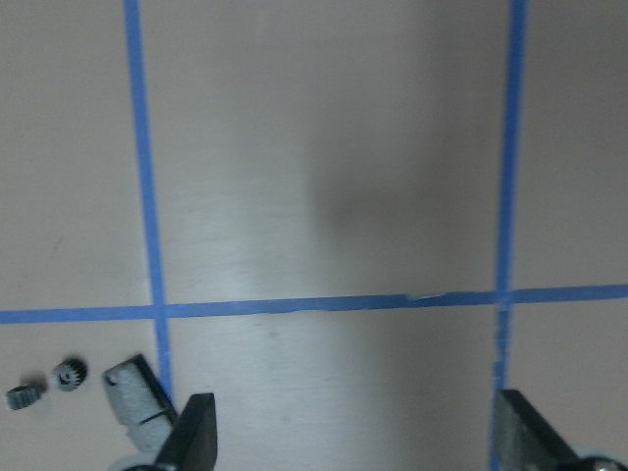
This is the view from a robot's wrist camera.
How far ahead of the fingertips, along the gripper's axis, is the small bearing gear at pixel (71, 373)?
Answer:
0.16 m ahead.
So is the small bearing gear at pixel (71, 373) left of the fingers, or right of them?
Answer:
Confirmed: left.
